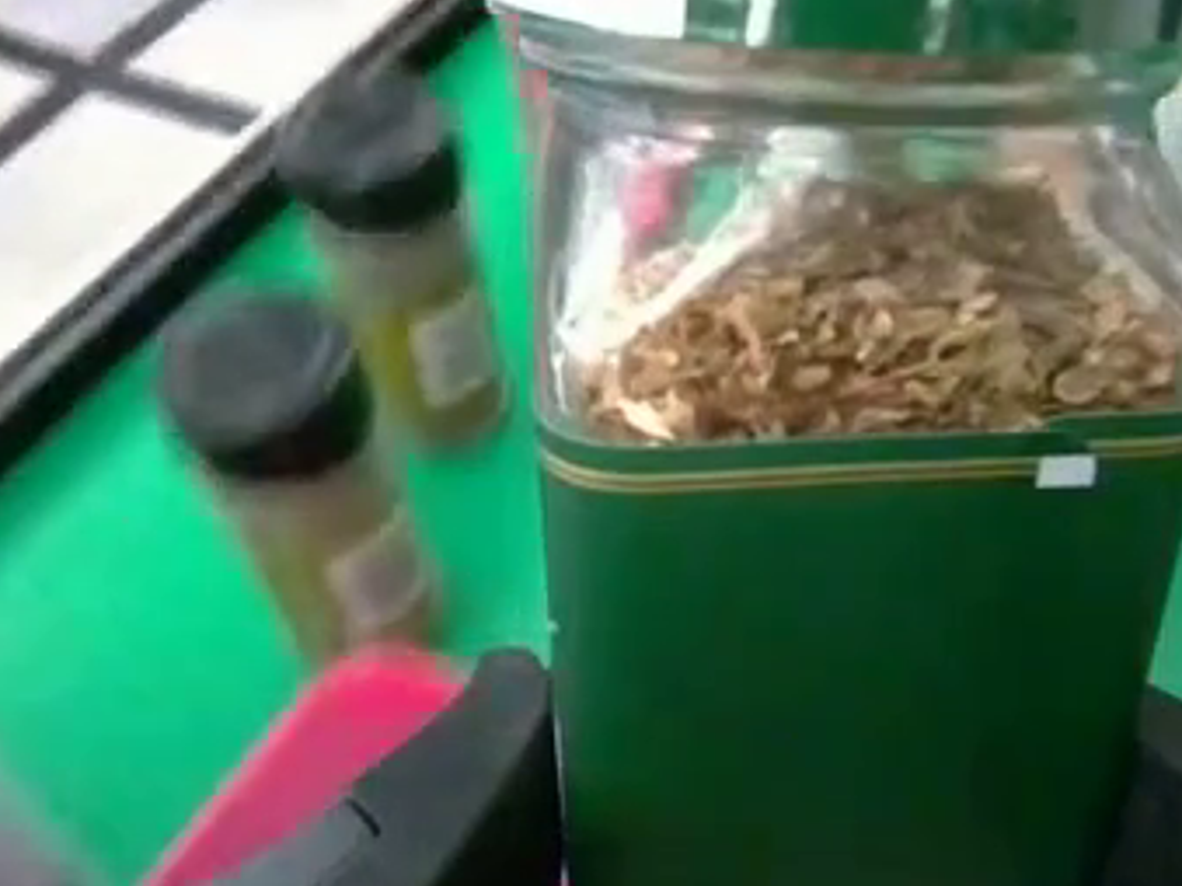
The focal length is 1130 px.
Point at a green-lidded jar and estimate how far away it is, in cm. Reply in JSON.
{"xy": [876, 381], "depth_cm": 6.4}
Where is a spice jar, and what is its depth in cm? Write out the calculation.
Pixel: (263, 385)
Edge pixels: (224, 503), (376, 451)
Apparent size = √((376 - 224)² + (503 - 451)²) = 161 px
Actual size ≈ 3.4 cm
Distance = focal length × actual size / apparent size = 1130 × 3.4 / 161 = 23.9 cm
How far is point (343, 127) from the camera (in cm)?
28.0
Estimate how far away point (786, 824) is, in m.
0.08
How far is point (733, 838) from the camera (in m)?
0.08
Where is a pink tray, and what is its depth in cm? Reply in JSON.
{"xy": [374, 699], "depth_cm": 24.1}
